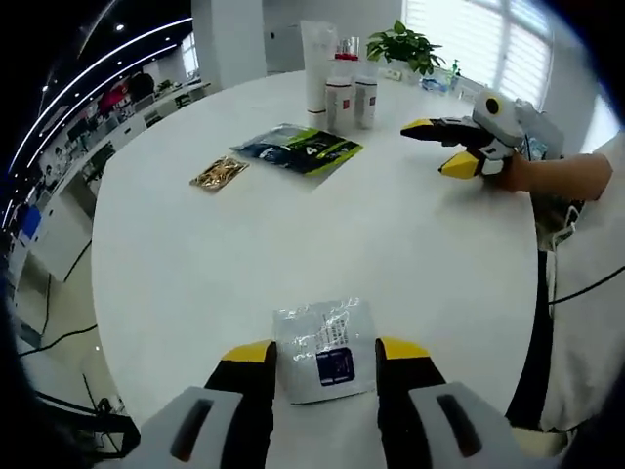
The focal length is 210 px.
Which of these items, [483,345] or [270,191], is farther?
[270,191]

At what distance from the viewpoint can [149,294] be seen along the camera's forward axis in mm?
132

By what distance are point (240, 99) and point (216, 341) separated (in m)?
0.645

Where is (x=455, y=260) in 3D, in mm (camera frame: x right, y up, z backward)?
(117, -11, -153)

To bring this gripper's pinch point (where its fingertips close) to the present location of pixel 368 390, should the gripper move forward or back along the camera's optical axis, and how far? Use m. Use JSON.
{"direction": "back", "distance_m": 0.025}

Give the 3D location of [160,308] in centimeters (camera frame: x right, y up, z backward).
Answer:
(-13.3, -5.0, -12.6)

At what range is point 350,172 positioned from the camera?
21.9cm

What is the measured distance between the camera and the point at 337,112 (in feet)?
0.792

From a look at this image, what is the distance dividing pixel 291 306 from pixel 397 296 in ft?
0.246

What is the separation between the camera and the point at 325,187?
0.204m

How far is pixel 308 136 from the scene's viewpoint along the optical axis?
263 mm

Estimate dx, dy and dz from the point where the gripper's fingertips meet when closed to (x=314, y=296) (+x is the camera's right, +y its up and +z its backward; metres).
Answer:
(-0.002, 0.017, -0.014)

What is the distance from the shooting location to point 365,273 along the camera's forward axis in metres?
0.149

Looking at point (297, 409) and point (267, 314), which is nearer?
point (297, 409)

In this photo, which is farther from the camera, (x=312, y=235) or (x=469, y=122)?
(x=469, y=122)

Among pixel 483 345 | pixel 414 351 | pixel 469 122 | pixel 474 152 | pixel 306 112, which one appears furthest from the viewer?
pixel 306 112

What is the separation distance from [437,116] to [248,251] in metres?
0.546

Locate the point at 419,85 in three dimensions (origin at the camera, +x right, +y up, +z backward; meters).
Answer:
(0.472, 0.782, -0.683)

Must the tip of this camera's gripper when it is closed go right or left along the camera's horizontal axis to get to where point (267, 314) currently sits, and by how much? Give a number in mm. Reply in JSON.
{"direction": "left", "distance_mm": 34}

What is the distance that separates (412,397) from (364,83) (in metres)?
0.337

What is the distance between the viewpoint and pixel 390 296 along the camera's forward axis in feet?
0.451

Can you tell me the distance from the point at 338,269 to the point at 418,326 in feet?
0.236

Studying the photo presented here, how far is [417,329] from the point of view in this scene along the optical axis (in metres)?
0.123

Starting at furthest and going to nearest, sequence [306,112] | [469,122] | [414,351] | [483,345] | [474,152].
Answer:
1. [306,112]
2. [469,122]
3. [474,152]
4. [483,345]
5. [414,351]

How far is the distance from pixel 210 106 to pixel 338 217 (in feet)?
2.033

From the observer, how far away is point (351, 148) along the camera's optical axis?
9.76 inches

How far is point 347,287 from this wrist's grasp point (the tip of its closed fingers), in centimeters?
3.5
